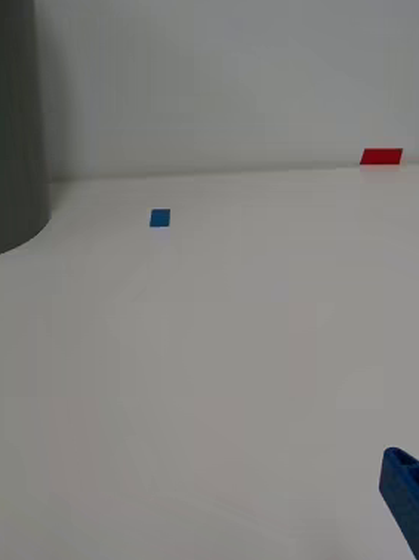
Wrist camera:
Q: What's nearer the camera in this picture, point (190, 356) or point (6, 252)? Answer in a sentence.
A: Looking at point (190, 356) and point (6, 252), the camera sits closer to point (190, 356).
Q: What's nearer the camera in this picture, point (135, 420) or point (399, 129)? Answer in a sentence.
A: Looking at point (135, 420) and point (399, 129), the camera sits closer to point (135, 420).
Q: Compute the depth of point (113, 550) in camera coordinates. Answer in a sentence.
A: From where the picture was taken, point (113, 550) is about 28.1 cm away.
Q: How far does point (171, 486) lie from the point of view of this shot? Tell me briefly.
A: Looking through the camera, point (171, 486) is about 31.2 cm away.
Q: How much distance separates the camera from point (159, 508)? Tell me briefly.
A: The depth at point (159, 508) is 30.0 cm.
